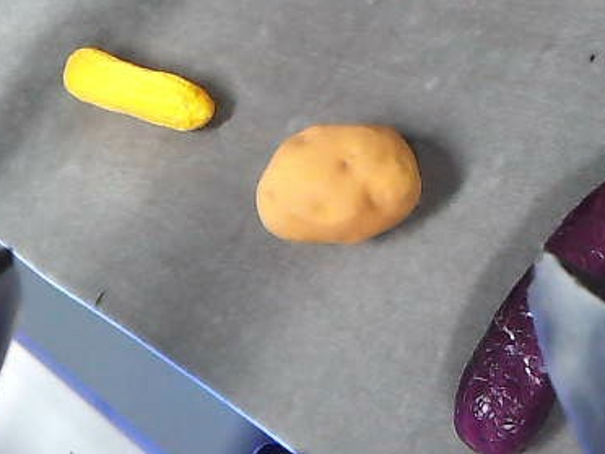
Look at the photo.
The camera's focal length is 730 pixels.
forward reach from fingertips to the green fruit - Not in view
fingers to the potato forward along the gripper's pointing direction - 21.6 cm
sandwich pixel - No sandwich visible
